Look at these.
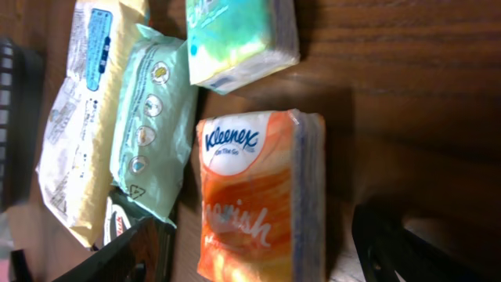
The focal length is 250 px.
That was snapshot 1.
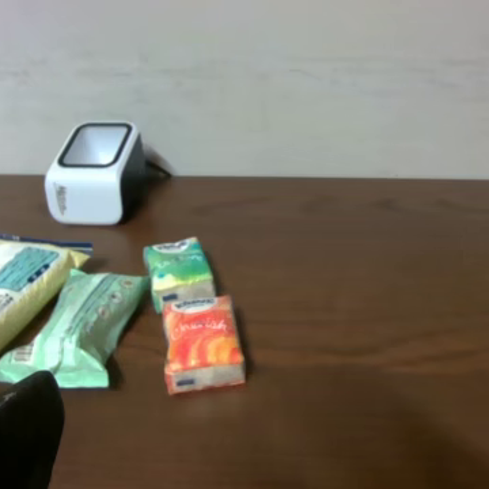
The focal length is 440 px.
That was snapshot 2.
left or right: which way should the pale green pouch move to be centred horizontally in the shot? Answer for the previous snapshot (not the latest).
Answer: Right.
